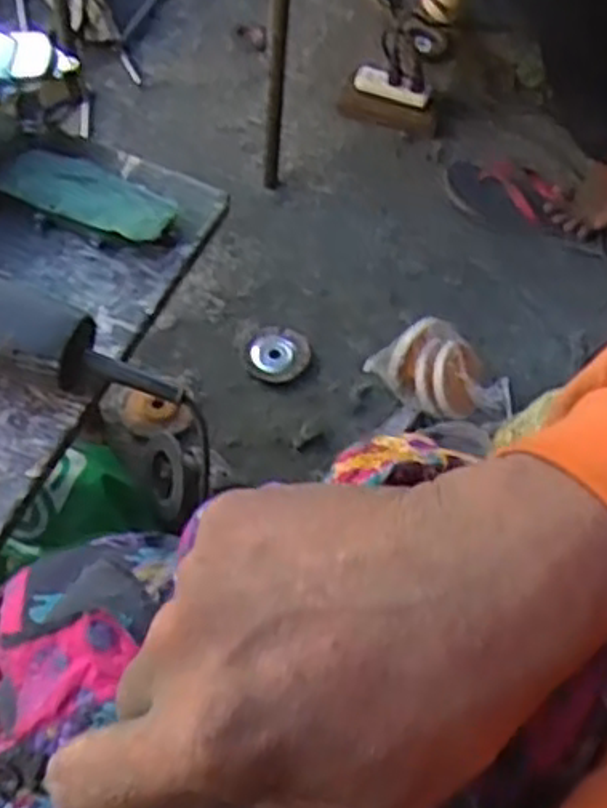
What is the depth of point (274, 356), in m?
1.147
